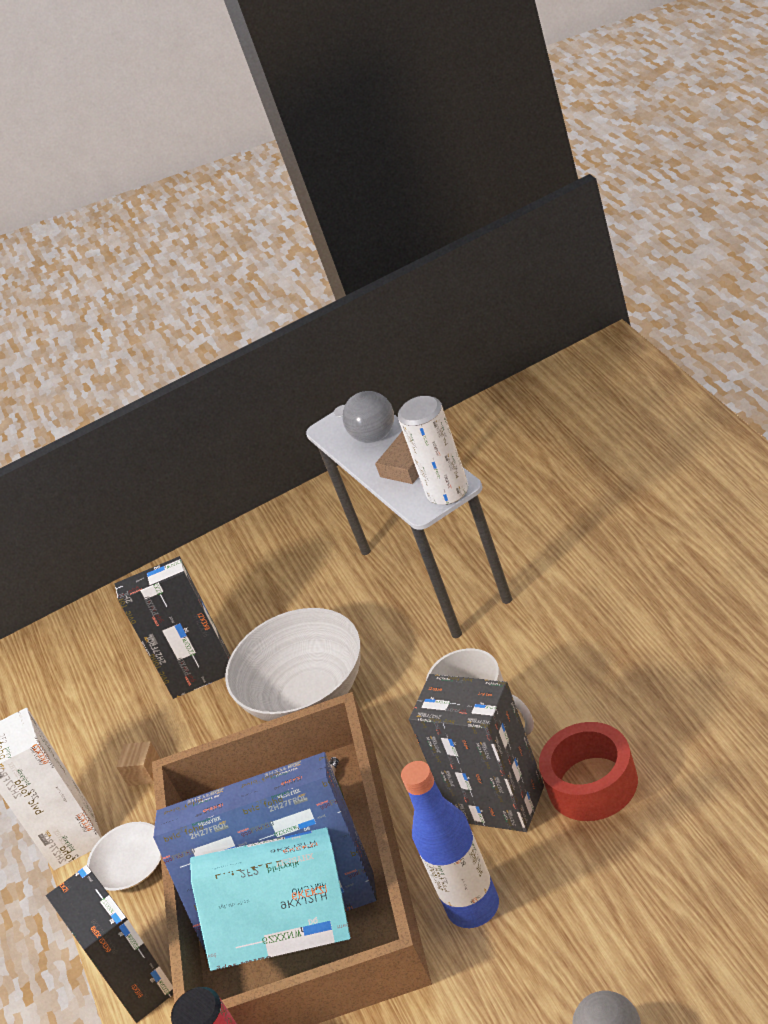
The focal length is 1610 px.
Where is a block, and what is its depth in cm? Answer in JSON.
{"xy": [137, 763], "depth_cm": 202.5}
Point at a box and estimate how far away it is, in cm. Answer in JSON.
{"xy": [44, 792], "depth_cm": 191.1}
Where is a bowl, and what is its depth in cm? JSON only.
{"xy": [125, 856], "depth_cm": 196.1}
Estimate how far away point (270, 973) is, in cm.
177.3
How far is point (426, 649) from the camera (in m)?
2.082
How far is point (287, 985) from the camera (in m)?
1.667
